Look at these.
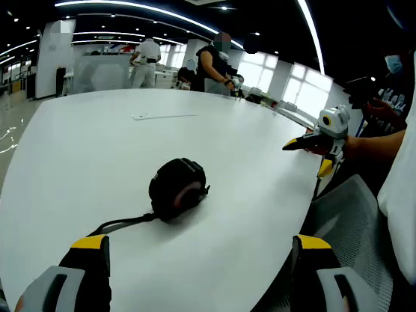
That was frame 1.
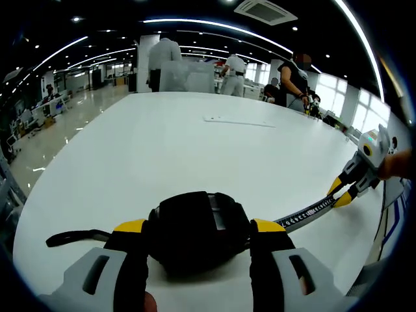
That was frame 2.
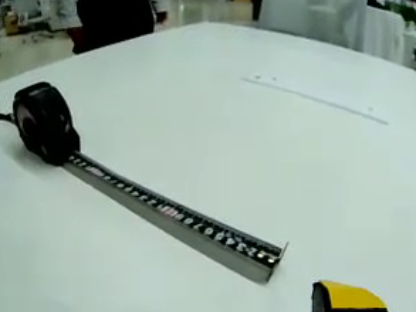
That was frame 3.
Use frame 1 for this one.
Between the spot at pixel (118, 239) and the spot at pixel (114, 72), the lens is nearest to the spot at pixel (118, 239).
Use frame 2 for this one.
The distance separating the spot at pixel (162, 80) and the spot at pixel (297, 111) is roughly 1.351m.
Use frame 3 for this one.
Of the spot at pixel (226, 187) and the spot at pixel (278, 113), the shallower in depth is the spot at pixel (226, 187).
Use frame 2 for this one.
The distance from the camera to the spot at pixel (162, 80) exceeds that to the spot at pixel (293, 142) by 0.499m.
